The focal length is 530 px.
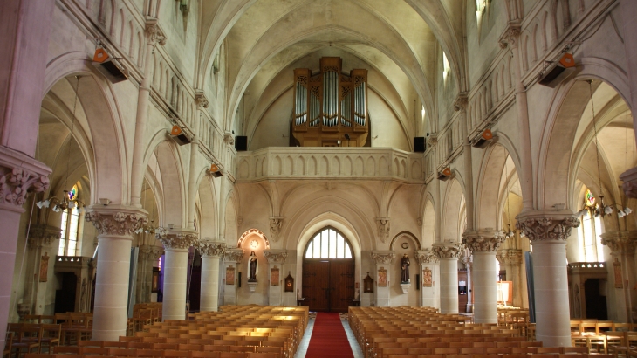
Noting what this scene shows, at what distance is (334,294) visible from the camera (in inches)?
1271

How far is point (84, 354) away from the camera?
8367 millimetres

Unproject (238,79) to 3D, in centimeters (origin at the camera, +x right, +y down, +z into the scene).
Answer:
(-364, -451, 2433)

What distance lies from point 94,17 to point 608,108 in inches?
534

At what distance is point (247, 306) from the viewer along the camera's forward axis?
24500 mm

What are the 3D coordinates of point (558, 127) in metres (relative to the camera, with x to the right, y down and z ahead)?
(5.45, -1.16, 12.12)

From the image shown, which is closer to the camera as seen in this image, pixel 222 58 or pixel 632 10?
pixel 632 10

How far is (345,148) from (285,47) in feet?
18.6

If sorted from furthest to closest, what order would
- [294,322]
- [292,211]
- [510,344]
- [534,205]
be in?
[292,211], [294,322], [534,205], [510,344]

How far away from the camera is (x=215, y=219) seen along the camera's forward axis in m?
22.7

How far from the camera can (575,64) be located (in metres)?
10.6

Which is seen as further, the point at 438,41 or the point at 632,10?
the point at 438,41

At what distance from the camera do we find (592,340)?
14531mm

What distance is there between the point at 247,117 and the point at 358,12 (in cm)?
849

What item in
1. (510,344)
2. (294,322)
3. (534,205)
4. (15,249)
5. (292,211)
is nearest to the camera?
(15,249)

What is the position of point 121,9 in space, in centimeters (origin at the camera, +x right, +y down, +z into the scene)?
(-464, -400, 1260)

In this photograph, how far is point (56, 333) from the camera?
15.2 metres

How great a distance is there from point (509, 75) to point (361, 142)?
14.5 meters

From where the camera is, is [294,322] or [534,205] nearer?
[534,205]

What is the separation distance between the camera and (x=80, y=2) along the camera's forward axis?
10.3 meters

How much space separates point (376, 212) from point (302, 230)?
3995 mm

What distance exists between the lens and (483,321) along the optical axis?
666 inches

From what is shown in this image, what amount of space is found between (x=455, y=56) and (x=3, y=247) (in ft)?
51.9
